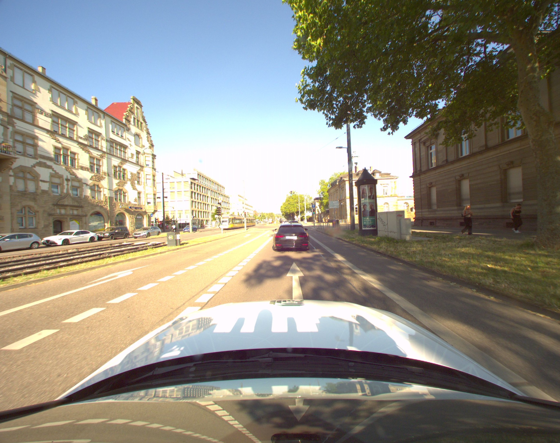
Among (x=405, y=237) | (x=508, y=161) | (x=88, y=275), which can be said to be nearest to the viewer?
(x=88, y=275)

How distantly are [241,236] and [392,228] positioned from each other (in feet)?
47.4

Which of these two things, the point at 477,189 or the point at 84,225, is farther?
the point at 84,225

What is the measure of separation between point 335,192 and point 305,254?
2060 inches

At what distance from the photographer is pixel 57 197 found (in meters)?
24.2

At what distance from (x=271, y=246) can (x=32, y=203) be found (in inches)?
1075

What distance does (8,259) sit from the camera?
36.4 feet

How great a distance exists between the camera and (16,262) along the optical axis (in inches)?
377

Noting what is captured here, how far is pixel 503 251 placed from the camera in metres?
6.54

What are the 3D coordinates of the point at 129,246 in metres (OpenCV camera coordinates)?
(-12.19, 2.01, 16.59)

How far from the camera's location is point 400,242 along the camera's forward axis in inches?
415

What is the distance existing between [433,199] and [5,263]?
3008 cm

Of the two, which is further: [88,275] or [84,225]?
[84,225]

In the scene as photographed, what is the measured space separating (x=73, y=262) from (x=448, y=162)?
988 inches

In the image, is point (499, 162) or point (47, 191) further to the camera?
point (47, 191)

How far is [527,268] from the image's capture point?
4.89 metres

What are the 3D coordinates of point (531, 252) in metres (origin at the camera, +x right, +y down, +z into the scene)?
(7.23, 0.92, 6.12)

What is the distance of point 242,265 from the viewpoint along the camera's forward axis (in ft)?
23.7

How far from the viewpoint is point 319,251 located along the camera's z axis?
1031 centimetres

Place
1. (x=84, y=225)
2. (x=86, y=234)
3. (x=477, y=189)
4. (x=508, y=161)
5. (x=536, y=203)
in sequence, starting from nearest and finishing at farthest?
(x=536, y=203)
(x=508, y=161)
(x=477, y=189)
(x=86, y=234)
(x=84, y=225)

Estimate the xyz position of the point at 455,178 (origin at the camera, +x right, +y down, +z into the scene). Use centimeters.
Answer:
(1394, -338, 1707)

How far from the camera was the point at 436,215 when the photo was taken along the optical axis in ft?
63.8

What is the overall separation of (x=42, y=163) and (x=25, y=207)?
5.01 meters
